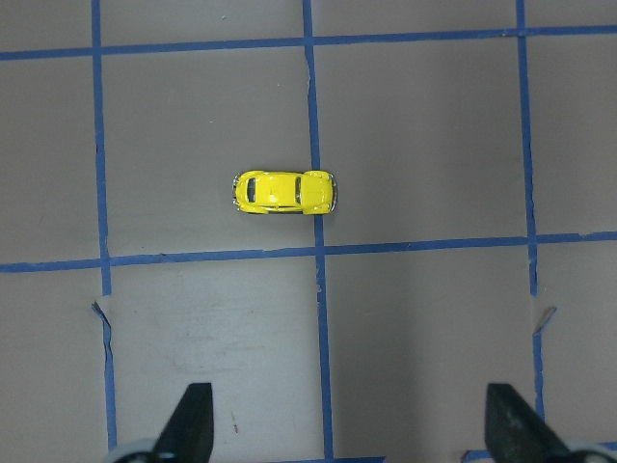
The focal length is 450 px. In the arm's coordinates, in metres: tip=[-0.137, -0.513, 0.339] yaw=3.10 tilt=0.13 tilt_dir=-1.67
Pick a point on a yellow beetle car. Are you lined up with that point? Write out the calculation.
Yellow beetle car: at (262, 192)
Spot straight below the gripper: (320, 290)
Gap right in the picture ≈ -0.062 m
Gap up in the picture ≈ 0.108 m
Picture right, in the arm's axes = (cos(yaw), sin(yaw)) = (cos(3.10), sin(3.10)) = (-0.999, 0.042)
Picture up, in the arm's axes = (-sin(yaw), cos(yaw)) = (-0.042, -0.999)
Move = gap right × picture right + gap up × picture up = -0.062 × (-0.999, 0.042) + 0.108 × (-0.042, -0.999) = (0.057, -0.110) m
New position = tip + move = (-0.137, -0.513) + (0.057, -0.110) = (-0.080, -0.623) m
Length of the move = √(0.057² + (-0.110)²) = 0.124 m
Lined up (within 0.02 m)? 0.124 ≥ 0.02, so no
